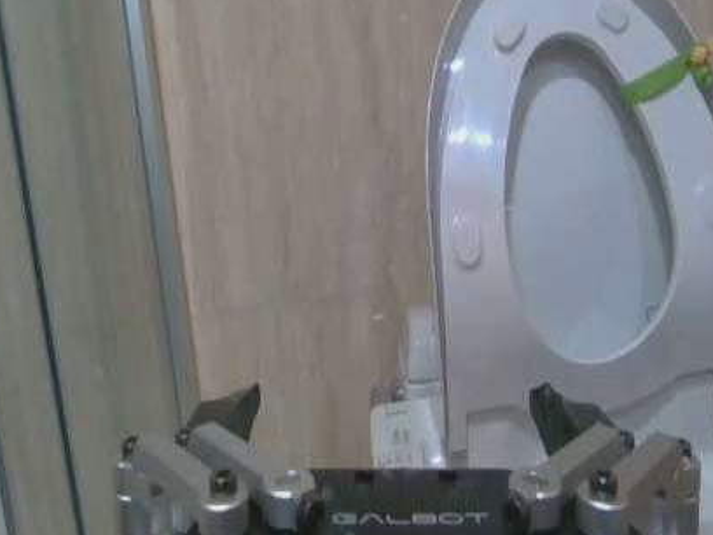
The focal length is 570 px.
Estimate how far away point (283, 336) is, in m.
1.01
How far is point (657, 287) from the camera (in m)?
0.71
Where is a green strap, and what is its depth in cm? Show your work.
Position in the image: (670, 74)
Opposite edges: (623, 86), (710, 68)
Apparent size = sqrt((710 - 623)^2 + (86 - 68)^2) = 89 px
Actual size: about 10.2 cm
Depth = focal length * actual size / apparent size = 570 * 10.2 / 89 = 65.3 cm
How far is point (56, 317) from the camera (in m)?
0.66
